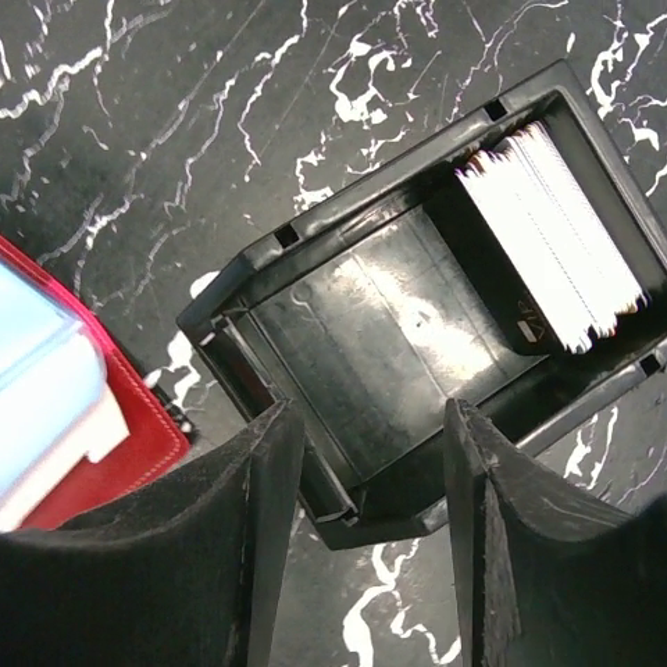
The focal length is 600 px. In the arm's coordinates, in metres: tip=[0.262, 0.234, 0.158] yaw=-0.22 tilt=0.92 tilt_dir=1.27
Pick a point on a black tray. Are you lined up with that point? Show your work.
Black tray: at (353, 318)
Where the gripper would land if lowered straight down: (351, 388)
Offset right in the picture: about 0.001 m
Offset up in the picture: about 0.034 m
Picture right, in the arm's axes = (cos(yaw), sin(yaw)) = (cos(-0.22), sin(-0.22)) = (0.976, -0.218)
Picture up, in the arm's axes = (-sin(yaw), cos(yaw)) = (0.218, 0.976)
Move = offset right * picture right + offset up * picture up = 0.001 * (0.976, -0.218) + 0.034 * (0.218, 0.976) = (0.008, 0.033) m
Target = tip + move = (0.262, 0.234) + (0.008, 0.033) = (0.270, 0.267) m
Length of the move = sqrt(0.008^2 + 0.033^2) = 0.034 m
Lined up (within 0.02 m)? 0.034 >= 0.02, so no
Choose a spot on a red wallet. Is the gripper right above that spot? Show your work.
Red wallet: at (141, 459)
Where the gripper would land if lowered straight down: (351, 388)
Offset right in the picture: about -0.097 m
Offset up in the picture: about -0.031 m
Picture right, in the arm's axes = (cos(yaw), sin(yaw)) = (cos(-0.22), sin(-0.22)) = (0.976, -0.218)
Picture up, in the arm's axes = (-sin(yaw), cos(yaw)) = (0.218, 0.976)
Move = offset right * picture right + offset up * picture up = -0.097 * (0.976, -0.218) + (-0.031) * (0.218, 0.976) = (-0.101, -0.009) m
Target = tip + move = (0.262, 0.234) + (-0.101, -0.009) = (0.161, 0.225) m
Length of the move = sqrt((-0.101)^2 + (-0.009)^2) = 0.101 m
Lined up (within 0.02 m)? 0.101 >= 0.02, so no
